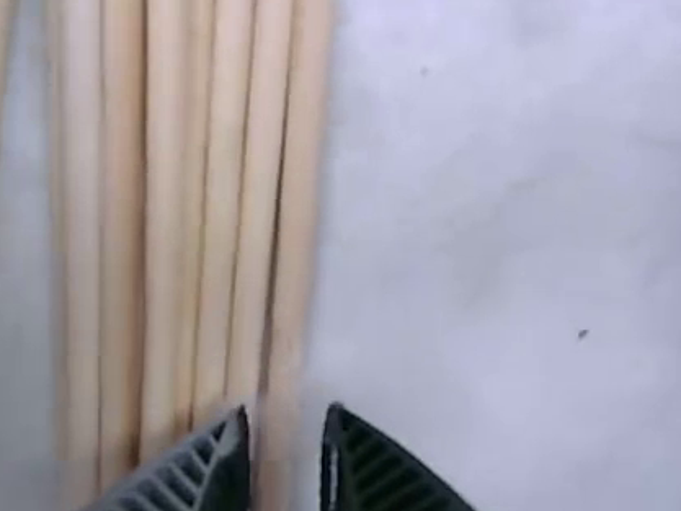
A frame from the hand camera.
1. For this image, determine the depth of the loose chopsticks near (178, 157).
0.123 meters
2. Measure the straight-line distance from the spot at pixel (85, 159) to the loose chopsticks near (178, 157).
0.016 meters
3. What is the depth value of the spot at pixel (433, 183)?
0.126 meters
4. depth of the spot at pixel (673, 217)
0.127 meters
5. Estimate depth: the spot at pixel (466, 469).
0.140 meters
